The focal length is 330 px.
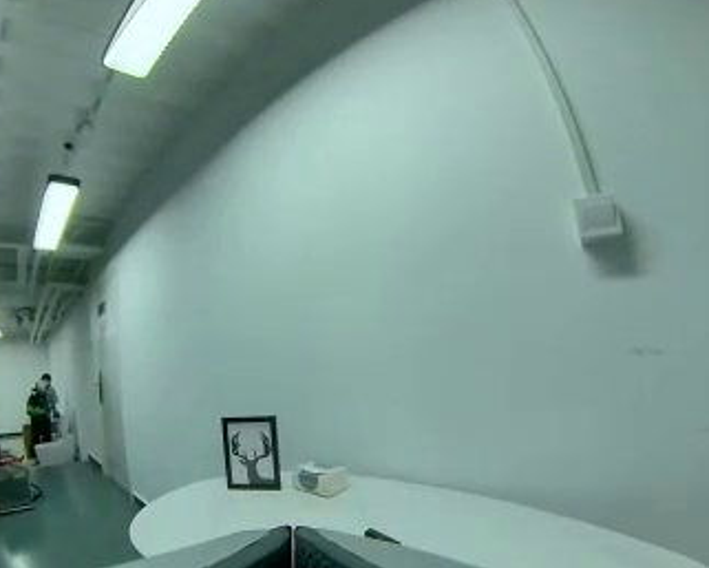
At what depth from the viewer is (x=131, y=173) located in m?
2.20

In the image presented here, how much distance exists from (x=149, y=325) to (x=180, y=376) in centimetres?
57.1

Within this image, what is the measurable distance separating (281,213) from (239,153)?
48.1 centimetres

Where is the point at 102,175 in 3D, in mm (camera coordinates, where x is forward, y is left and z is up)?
(2097, 1805, 910)

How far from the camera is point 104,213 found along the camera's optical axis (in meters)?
2.58

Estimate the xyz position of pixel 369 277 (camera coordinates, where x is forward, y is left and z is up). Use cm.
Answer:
(97.5, -4.4, 2.0)

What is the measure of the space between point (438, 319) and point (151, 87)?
1.87 m

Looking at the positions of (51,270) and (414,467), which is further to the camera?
(51,270)

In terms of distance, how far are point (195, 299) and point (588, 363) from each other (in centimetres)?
158.5

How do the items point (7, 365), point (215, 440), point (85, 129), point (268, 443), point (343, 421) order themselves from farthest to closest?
1. point (7, 365)
2. point (85, 129)
3. point (215, 440)
4. point (343, 421)
5. point (268, 443)

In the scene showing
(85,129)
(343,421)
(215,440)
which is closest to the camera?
(343,421)

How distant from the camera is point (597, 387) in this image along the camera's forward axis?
60.7 cm

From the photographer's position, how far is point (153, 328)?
73.36 inches

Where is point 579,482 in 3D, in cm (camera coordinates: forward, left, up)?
(57.4, -49.8, -38.4)

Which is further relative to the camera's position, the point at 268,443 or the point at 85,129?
the point at 85,129

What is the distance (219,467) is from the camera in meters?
1.28

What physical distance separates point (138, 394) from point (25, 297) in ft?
10.21

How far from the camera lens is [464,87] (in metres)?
0.89

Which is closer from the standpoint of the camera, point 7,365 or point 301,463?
point 301,463

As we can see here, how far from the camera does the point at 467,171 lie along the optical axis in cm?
85.5

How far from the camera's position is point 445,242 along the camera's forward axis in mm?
861

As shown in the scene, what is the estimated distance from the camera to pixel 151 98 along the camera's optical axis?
5.314ft

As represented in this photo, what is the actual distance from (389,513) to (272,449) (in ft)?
1.13
